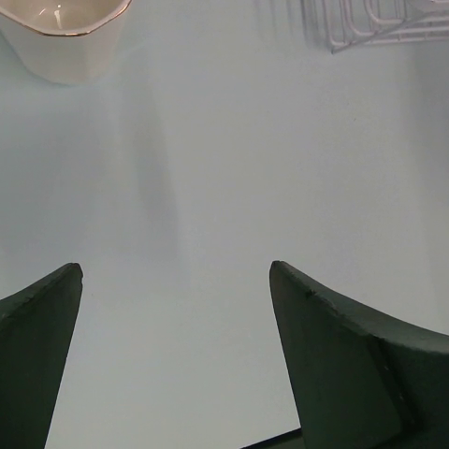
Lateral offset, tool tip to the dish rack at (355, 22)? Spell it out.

right by seventeen centimetres

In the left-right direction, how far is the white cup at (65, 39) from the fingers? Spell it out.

left by five centimetres

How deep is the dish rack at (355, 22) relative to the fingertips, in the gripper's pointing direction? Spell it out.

twenty-eight centimetres

